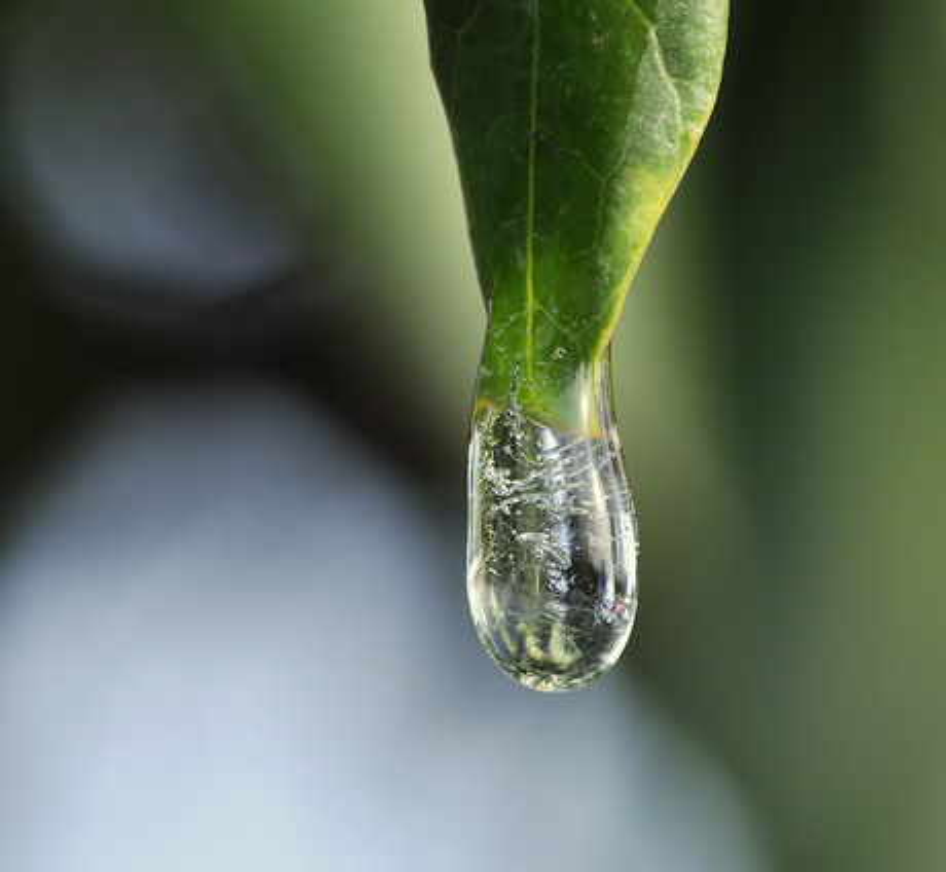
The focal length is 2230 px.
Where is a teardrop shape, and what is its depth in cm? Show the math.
Pixel: (554, 539)
Edges: (554, 687), (583, 371)
Span in the image = sqrt((583 - 554)^2 + (687 - 371)^2) = 317 px
True span: about 1.0 cm
Distance = focal length * true span / span in the image = 2230 * 1.0 / 317 = 7.0 cm
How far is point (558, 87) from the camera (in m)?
0.06
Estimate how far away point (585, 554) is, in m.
0.07
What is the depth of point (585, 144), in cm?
6.0
